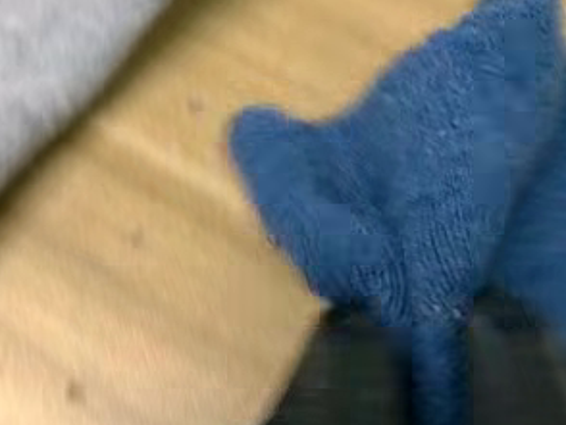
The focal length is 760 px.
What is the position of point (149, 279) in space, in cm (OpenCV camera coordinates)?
(-2.1, 1.0, 11.9)

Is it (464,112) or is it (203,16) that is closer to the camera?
(464,112)

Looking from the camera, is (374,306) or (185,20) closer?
(374,306)

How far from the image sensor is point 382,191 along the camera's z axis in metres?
0.100

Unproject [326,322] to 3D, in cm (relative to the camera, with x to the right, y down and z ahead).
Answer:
(0.5, 1.3, 8.8)

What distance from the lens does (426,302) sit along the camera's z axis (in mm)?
88

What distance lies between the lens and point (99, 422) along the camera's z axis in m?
0.110

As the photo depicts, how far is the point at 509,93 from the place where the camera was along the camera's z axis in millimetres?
103

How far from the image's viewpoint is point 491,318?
83 millimetres

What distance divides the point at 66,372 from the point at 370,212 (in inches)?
2.02

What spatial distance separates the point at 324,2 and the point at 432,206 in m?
0.067

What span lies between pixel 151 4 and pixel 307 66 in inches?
1.16

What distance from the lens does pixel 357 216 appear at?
98 mm

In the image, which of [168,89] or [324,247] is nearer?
[324,247]

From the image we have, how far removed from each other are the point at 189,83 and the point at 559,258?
0.071 m

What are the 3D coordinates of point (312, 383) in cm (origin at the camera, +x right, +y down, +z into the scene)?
(0.3, 1.7, 7.5)

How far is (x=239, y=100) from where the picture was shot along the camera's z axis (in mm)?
135

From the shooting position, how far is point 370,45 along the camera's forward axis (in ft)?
0.471

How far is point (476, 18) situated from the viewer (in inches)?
4.32

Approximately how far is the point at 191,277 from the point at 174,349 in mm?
12

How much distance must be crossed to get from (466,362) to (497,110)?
39 mm
